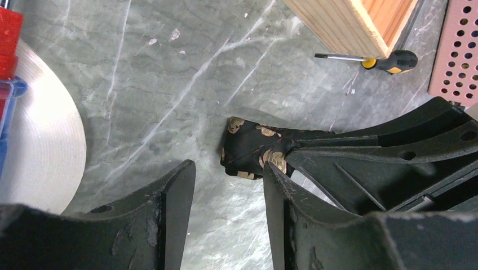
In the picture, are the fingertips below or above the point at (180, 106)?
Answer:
The fingertips appear below the point at (180, 106) in the picture.
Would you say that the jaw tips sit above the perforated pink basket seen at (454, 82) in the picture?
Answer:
No.
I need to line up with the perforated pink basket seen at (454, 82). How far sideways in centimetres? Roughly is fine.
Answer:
My estimate is 33 cm right.
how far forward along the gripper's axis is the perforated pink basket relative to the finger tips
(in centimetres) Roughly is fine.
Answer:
Around 21 cm to go.
